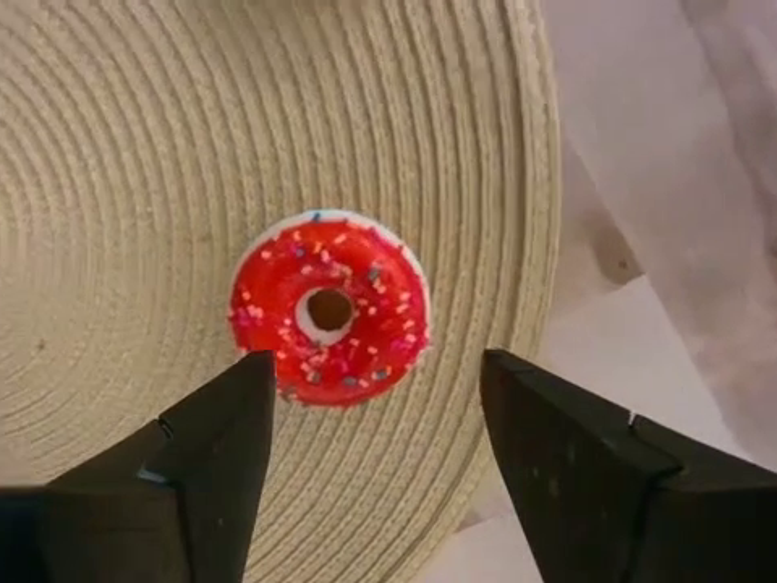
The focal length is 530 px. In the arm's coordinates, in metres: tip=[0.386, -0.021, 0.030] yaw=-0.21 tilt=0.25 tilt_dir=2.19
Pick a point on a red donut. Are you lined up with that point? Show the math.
Red donut: at (331, 311)
Spot straight below the gripper: (394, 358)
Gap right in the picture ≈ -0.016 m
Gap up in the picture ≈ 0.009 m
Picture right, in the arm's axes = (cos(yaw), sin(yaw)) = (cos(-0.21), sin(-0.21)) = (0.978, -0.208)
Picture up, in the arm's axes = (-sin(yaw), cos(yaw)) = (0.208, 0.978)
Move = gap right × picture right + gap up × picture up = -0.016 × (0.978, -0.208) + 0.009 × (0.208, 0.978) = (-0.014, 0.012) m
New position = tip + move = (0.386, -0.021) + (-0.014, 0.012) = (0.372, -0.009) m
Length of the move = √((-0.014)² + 0.012²) = 0.018 m
Lined up (within 0.02 m)? 0.018 < 0.02, so yes
